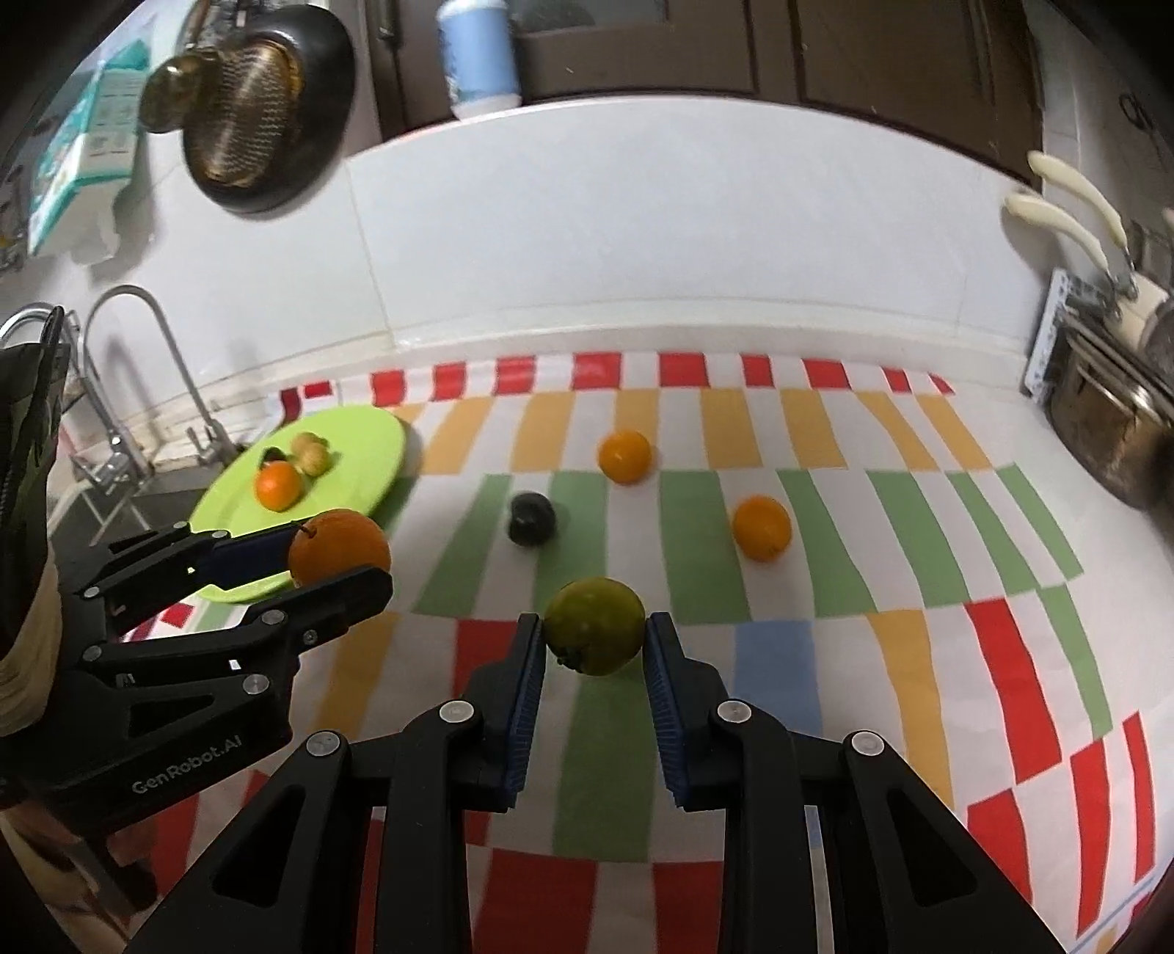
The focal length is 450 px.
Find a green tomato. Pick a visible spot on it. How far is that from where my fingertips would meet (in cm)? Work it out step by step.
Where the fingertips would meet: at (598, 629), depth ~ 12.9 cm
Green tomato: at (593, 624), depth ~ 11.1 cm
Forward = object depth - fingertip depth = 11.1 - 12.9 = -1.8 cm
Right of the fingertips ~ -0.1 cm
Down from the fingertips ~ -0.6 cm
Total distance = sqrt(forward**2 + right**2 + down**2) = sqrt((-1.8)**2 + (-0.1)**2 + (-0.6)**2) = 1.9 cm
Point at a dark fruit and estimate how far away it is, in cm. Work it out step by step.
Pixel: (532, 514)
Opposite edges: (531, 492), (531, 546)
Apparent size = 546 - 492 = 54 px
Real size ~ 2.9 cm
Depth = focal length * real size / apparent size = 450 * 2.9 / 54 = 24.2 cm
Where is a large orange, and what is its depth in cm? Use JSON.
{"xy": [336, 541], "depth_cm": 13.9}
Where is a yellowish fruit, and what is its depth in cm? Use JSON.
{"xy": [760, 525], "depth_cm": 21.6}
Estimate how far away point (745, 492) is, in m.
0.266
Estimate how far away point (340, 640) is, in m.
0.210
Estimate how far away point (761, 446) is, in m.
0.297
